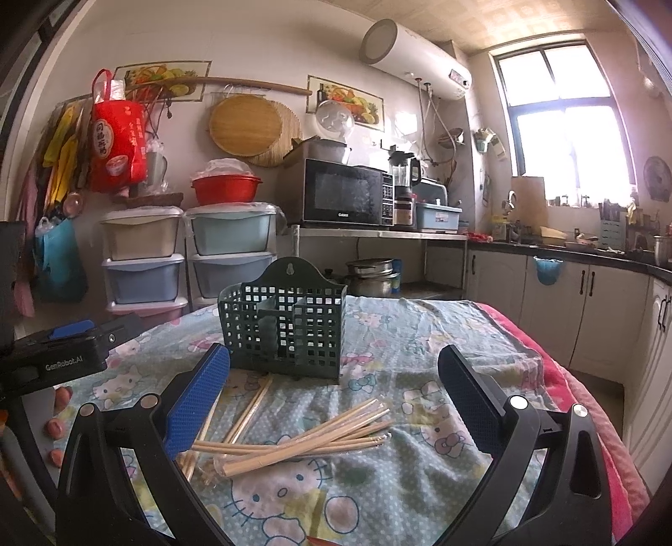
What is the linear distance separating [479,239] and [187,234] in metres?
1.546

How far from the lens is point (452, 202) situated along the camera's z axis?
5.892ft

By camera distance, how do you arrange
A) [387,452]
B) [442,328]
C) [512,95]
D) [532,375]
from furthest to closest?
[512,95] → [442,328] → [532,375] → [387,452]

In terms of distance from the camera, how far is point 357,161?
4.748 feet

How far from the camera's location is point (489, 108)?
1.576m

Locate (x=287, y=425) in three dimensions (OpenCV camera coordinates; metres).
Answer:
(-0.047, 0.154, 0.231)

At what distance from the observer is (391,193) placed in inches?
45.86

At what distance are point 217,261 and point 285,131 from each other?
2.611ft

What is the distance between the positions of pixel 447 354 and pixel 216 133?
1301mm

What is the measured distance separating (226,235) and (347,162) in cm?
59.9

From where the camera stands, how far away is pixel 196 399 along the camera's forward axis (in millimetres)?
78

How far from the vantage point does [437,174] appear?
1802mm

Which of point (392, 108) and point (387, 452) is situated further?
point (392, 108)

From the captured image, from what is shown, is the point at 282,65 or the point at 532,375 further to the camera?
the point at 282,65

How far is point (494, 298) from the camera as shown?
1349 mm

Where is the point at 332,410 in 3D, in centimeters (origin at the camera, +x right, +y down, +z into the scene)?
(-0.1, 15.0, 26.1)

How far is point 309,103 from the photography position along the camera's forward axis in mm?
1238

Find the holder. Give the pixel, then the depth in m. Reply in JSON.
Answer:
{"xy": [286, 332], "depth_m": 0.339}
